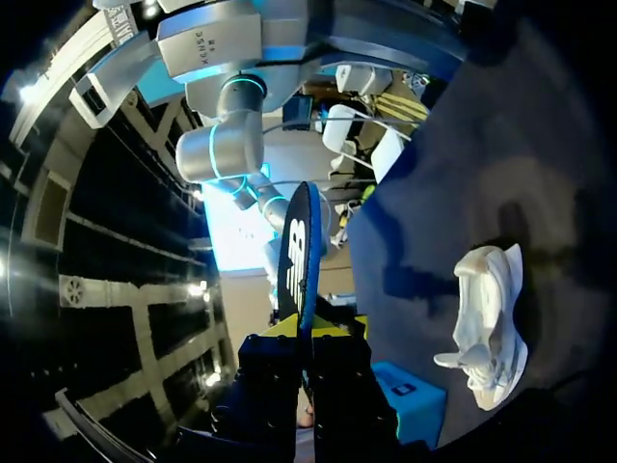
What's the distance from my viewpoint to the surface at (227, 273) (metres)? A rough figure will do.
2.23 metres or so.
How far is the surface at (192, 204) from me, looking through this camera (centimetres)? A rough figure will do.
524 centimetres or so.
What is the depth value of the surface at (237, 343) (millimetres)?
Close to 2162 millimetres.
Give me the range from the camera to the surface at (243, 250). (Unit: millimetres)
Somewhere near 1980 millimetres.
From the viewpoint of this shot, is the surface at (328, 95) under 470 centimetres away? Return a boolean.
true
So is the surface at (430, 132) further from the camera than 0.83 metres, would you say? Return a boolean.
false
